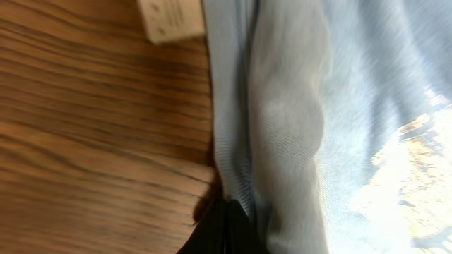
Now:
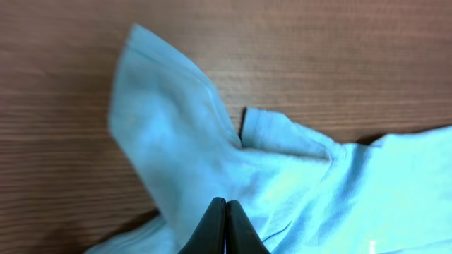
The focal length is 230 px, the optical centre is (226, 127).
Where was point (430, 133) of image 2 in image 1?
out of view
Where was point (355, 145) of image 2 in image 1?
out of view
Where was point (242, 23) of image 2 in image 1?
out of view
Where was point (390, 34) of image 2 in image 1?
out of view
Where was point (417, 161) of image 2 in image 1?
out of view
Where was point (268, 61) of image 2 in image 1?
out of view
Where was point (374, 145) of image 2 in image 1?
out of view
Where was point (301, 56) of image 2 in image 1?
out of view
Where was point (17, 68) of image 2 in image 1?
out of view
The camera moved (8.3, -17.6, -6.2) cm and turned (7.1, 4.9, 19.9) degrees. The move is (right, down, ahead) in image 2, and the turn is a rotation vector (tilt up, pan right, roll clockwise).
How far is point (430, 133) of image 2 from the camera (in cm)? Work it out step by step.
Same point in image 1: out of view, so can't triangulate
Depth by eye ~ 22.9 cm
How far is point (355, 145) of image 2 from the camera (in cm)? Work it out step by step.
Same point in image 1: out of view, so can't triangulate
Depth by eye ~ 20.6 cm
